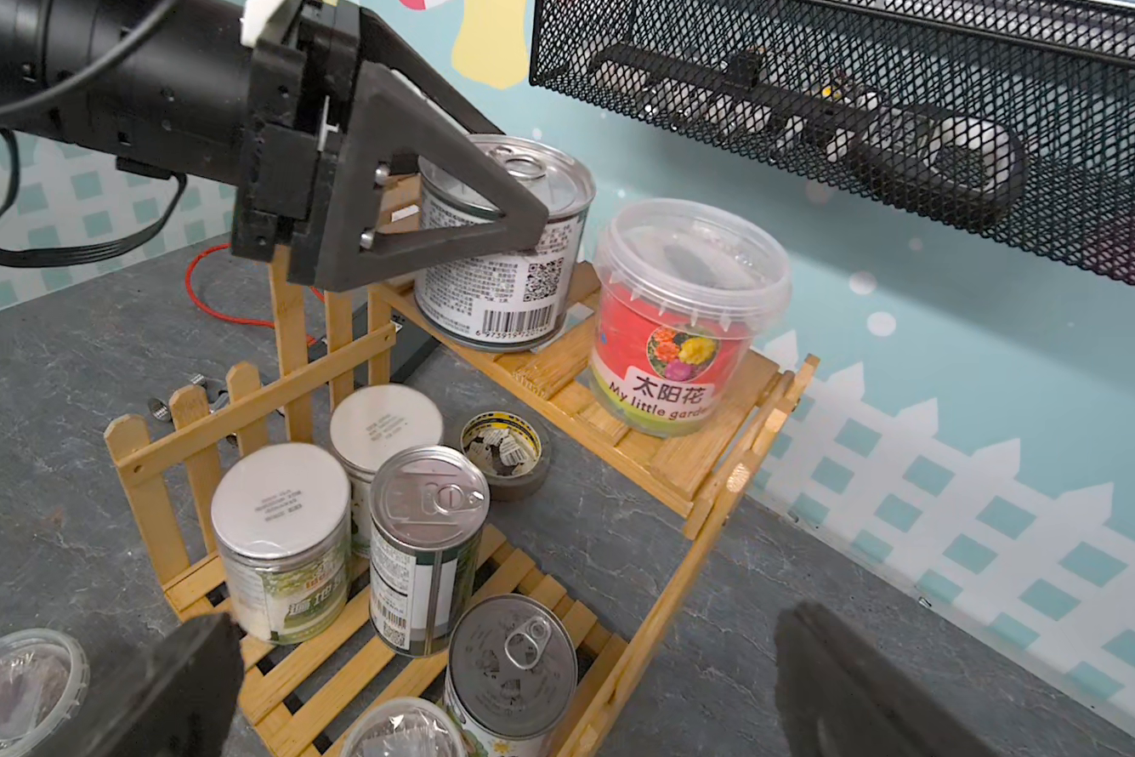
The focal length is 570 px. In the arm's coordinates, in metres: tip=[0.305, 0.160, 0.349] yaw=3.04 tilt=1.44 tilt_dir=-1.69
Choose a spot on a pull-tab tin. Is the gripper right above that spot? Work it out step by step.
Pull-tab tin: at (496, 277)
Where the gripper would land: below the picture
Offset right in the picture ≈ -0.003 m
Offset up in the picture ≈ 0.155 m
Picture right, in the arm's axes = (cos(yaw), sin(yaw)) = (cos(3.04), sin(3.04)) = (-0.995, 0.101)
Picture up, in the arm's axes = (-sin(yaw), cos(yaw)) = (-0.101, -0.995)
Move = offset right · picture right + offset up · picture up = -0.003 · (-0.995, 0.101) + 0.155 · (-0.101, -0.995) = (-0.013, -0.155) m
Goal = tip + move = (0.305, 0.160) + (-0.013, -0.155) = (0.292, 0.005) m
Distance to move = √((-0.013)² + (-0.155)²) = 0.156 m
Lined up (within 0.02 m)? 0.156 ≥ 0.02, so no
